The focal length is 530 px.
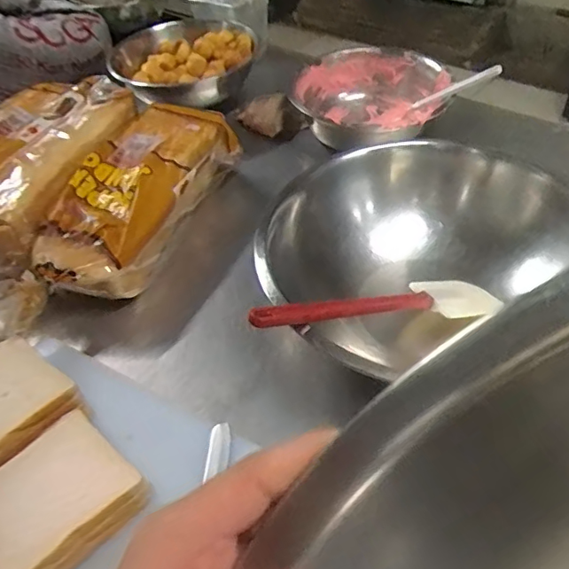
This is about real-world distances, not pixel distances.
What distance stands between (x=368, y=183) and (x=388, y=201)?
36 millimetres

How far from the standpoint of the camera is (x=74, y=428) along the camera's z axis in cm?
53.2

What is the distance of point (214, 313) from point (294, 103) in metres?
0.47

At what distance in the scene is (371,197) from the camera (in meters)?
0.70

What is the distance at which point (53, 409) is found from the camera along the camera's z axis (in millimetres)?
534

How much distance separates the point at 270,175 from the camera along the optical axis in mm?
932

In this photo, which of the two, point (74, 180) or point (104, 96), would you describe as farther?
point (104, 96)

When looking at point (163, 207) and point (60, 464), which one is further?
point (163, 207)

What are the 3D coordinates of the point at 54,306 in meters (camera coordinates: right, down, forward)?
(-0.305, 0.029, 0.707)

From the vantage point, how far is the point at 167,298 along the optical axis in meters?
0.72

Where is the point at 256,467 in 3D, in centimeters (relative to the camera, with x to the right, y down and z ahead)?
(-0.8, 5.4, 15.7)

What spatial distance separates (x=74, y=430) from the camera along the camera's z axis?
53.1cm

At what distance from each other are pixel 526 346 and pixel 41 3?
3.782ft

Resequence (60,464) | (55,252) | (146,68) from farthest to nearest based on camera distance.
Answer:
(146,68)
(55,252)
(60,464)

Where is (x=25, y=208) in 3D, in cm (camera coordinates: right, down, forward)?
(-32.4, -9.5, 66.7)

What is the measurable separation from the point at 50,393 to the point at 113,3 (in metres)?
1.12

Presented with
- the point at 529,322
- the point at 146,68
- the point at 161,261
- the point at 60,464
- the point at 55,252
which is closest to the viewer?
the point at 529,322

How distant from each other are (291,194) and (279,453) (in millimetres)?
565

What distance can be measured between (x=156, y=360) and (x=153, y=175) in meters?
0.26

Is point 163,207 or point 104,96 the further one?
point 104,96

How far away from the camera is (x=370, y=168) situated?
70.2 centimetres

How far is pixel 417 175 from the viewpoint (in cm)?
68.3

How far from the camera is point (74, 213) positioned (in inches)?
25.97
